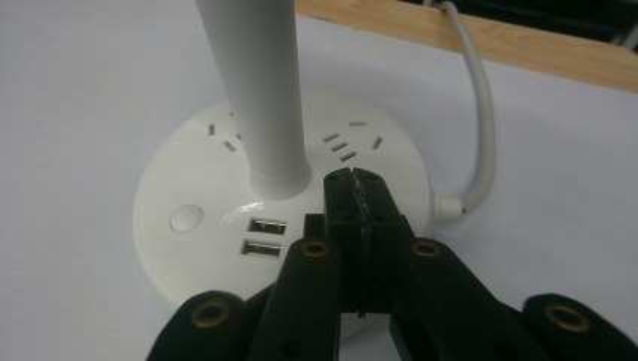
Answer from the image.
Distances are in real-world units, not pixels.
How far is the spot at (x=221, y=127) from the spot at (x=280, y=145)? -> ~5.4 cm
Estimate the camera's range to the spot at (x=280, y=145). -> ~10.6 cm
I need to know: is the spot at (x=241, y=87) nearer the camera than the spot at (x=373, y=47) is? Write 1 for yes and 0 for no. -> 1
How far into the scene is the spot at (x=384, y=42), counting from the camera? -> ~24.0 cm
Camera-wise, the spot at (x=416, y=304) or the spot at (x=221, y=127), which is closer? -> the spot at (x=416, y=304)
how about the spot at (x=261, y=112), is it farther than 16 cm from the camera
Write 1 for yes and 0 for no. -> 0
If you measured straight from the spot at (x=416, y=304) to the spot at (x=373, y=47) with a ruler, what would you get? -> ~21.2 cm
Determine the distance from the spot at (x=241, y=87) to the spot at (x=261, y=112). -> ~0.9 cm
